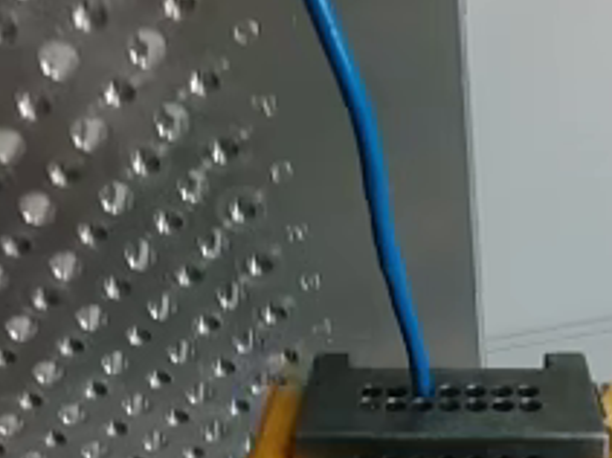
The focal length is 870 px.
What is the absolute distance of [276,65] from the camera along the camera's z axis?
0.704 ft

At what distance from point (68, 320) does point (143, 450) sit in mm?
64

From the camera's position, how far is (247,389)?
286 mm

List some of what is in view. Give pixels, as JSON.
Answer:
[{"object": "cable", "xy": [369, 140]}]

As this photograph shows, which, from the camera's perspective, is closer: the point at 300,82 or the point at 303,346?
the point at 300,82

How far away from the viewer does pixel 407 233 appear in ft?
0.814

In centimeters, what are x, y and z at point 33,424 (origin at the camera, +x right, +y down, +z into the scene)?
(-8.6, 6.3, 29.1)

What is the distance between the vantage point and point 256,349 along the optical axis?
274 millimetres

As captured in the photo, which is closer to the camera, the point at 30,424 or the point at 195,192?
the point at 195,192

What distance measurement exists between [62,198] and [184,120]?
0.040 m

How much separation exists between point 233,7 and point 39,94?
0.166ft

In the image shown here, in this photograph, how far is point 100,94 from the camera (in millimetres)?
219

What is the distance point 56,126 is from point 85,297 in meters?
0.056

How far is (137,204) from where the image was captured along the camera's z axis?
0.239 metres

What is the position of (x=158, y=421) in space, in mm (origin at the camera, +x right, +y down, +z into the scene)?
(-48, 63, 293)

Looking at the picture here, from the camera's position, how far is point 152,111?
22.2cm

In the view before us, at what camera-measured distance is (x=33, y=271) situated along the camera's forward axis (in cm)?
25.2
